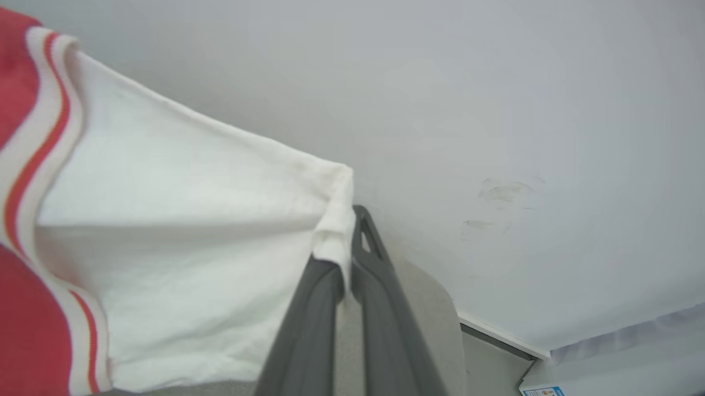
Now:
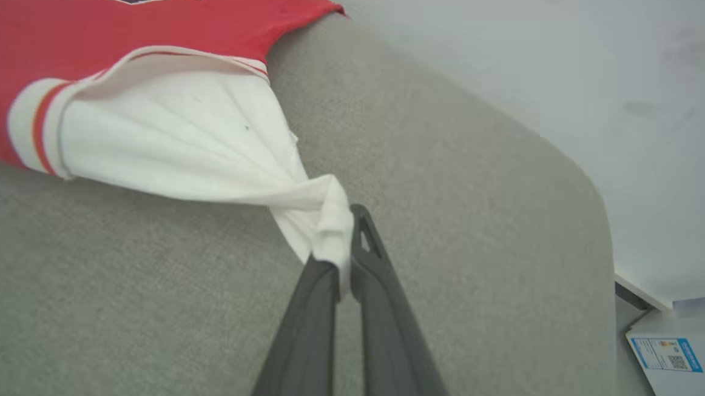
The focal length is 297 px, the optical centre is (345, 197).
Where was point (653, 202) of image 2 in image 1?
[507, 283]
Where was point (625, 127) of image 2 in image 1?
[470, 237]
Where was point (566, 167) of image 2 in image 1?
[421, 290]
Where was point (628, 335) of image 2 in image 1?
[521, 388]
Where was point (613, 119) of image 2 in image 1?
[460, 232]
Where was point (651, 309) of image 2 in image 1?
[536, 359]
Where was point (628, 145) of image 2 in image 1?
[476, 248]
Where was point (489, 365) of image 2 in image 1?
out of view
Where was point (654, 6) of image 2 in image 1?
[466, 168]
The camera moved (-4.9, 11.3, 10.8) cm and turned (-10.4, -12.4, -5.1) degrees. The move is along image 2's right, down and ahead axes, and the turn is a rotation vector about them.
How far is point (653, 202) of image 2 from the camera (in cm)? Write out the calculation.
In image 1: (507, 283)
Lens distortion: too large to triangulate
Depth ≈ 50.7 cm
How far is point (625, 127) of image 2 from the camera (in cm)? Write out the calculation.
In image 1: (470, 237)
Lens distortion: too large to triangulate
Depth ≈ 43.7 cm
